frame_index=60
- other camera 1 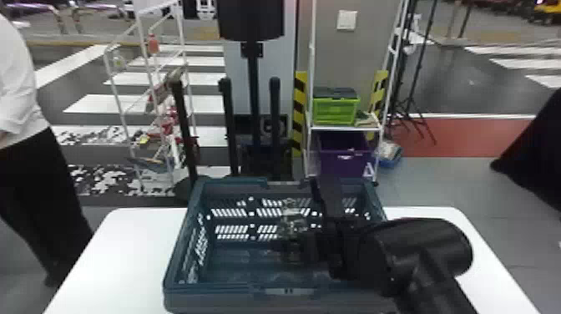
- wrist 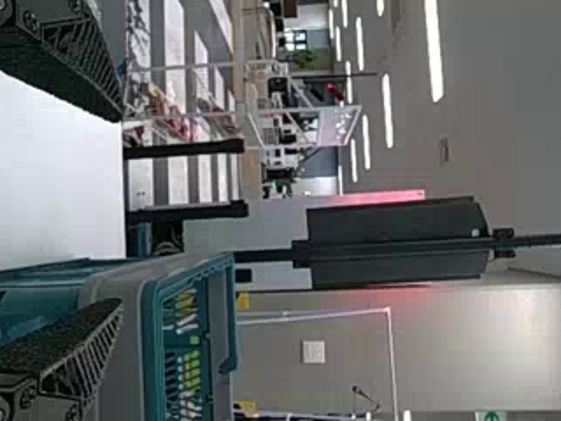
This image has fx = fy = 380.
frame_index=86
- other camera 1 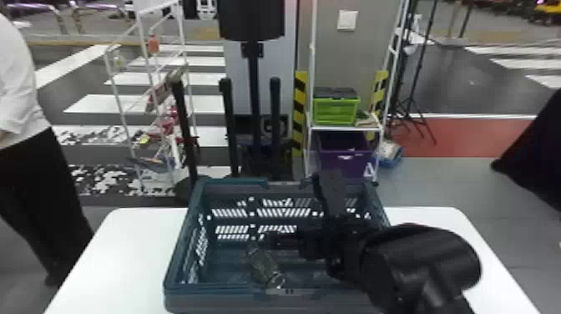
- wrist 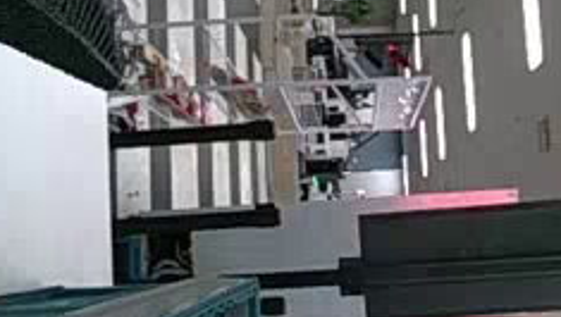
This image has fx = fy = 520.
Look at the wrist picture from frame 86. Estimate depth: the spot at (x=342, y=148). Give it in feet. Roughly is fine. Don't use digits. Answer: sixteen feet
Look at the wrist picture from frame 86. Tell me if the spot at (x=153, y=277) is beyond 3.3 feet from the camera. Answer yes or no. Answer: yes
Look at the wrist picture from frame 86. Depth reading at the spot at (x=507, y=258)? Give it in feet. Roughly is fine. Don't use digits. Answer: five feet
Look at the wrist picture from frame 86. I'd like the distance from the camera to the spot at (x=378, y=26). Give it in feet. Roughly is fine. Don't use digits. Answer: nineteen feet
